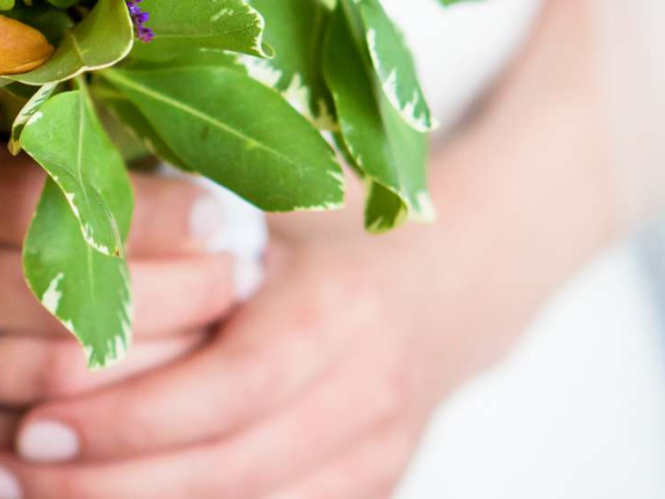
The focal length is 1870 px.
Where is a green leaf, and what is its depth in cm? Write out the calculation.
Position in the image: (231, 129)
Edge pixels: (122, 64), (340, 195)
Size in the image = sqrt((340 - 122)^2 + (195 - 64)^2) = 254 px
Actual size: about 5.9 cm
Distance = focal length * actual size / size in the image = 1870 * 5.9 / 254 = 43.4 cm
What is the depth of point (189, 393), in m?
0.561
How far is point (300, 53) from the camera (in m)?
0.469
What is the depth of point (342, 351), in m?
0.600
